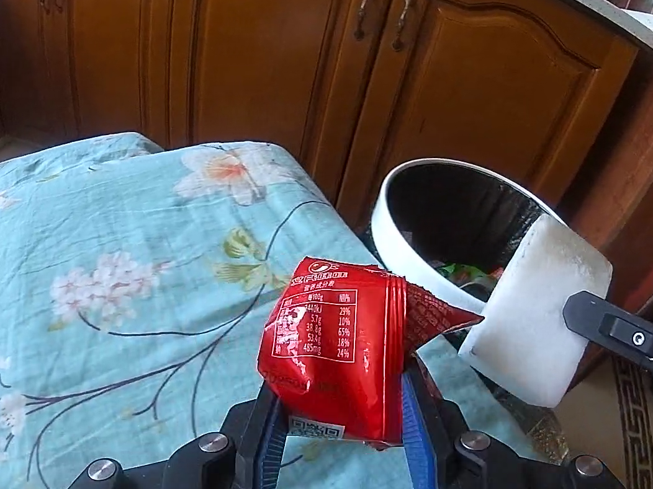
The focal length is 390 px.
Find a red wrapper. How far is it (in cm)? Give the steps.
Pixel: (339, 333)
Opposite edges: (316, 435), (396, 275)
Size in pixels = √((396 - 316)² + (435 - 275)²) = 179 px
Actual size ≈ 5.1 cm
Distance from the camera = focal length · actual size / size in pixels = 390 · 5.1 / 179 = 11.1 cm
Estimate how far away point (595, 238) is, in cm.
65.4
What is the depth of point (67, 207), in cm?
23.8
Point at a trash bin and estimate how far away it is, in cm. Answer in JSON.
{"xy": [443, 210], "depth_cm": 36.3}
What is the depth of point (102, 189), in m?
0.26
